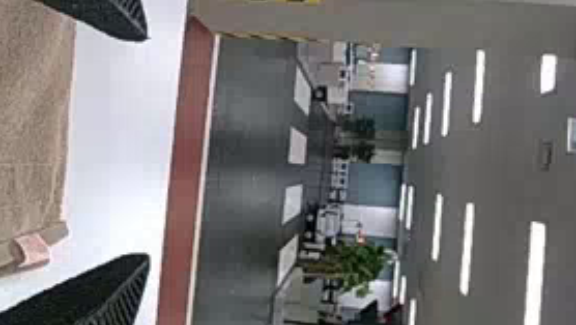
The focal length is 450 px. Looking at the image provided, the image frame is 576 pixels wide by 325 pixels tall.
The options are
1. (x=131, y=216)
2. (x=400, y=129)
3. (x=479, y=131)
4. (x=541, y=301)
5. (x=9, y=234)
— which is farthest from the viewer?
(x=400, y=129)

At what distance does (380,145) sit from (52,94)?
10339mm

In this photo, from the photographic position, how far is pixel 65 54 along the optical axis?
15.03 inches

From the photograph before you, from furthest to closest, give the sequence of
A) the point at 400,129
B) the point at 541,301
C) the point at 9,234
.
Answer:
the point at 400,129 → the point at 541,301 → the point at 9,234

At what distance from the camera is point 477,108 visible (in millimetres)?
6256

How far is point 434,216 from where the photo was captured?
878.0 cm

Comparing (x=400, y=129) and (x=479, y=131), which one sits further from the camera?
(x=400, y=129)

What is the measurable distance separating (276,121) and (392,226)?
569.0 centimetres

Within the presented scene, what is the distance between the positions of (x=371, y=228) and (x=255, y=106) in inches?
259.15

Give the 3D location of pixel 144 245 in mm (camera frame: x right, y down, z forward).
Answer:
(-176, 102, 574)

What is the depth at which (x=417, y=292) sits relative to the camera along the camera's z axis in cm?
963.4

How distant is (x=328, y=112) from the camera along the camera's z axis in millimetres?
10833

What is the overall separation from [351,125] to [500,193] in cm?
584.5

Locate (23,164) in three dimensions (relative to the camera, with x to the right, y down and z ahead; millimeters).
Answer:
(-196, 1, 350)

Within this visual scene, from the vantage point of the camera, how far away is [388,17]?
2.35 m

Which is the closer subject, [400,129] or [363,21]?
[363,21]

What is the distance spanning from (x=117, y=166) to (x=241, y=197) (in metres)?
3.92

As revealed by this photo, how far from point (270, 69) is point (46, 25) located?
4.84 metres

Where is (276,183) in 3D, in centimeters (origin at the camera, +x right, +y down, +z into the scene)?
(-13.7, 26.8, 601.6)

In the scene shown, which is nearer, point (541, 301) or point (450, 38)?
point (450, 38)

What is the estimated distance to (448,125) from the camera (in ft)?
27.02

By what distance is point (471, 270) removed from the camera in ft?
19.20

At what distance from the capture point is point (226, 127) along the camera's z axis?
3782 millimetres
